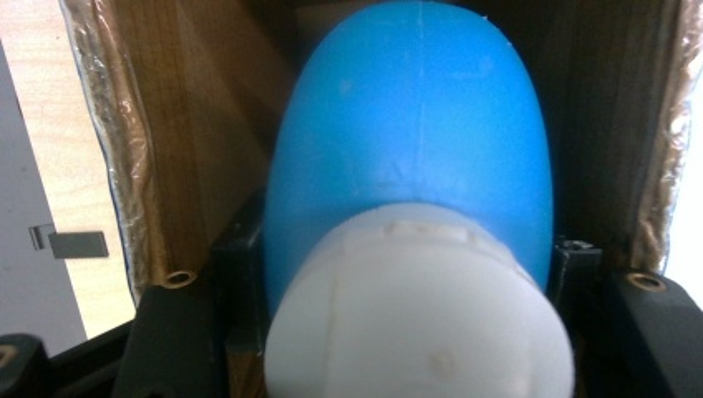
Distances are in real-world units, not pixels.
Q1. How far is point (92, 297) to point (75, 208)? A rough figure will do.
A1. approx. 8 cm

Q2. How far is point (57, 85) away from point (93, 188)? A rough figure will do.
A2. approx. 7 cm

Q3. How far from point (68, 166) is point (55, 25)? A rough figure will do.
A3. approx. 10 cm

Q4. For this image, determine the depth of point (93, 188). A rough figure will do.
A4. approx. 27 cm

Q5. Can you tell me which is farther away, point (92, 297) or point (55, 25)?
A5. point (92, 297)

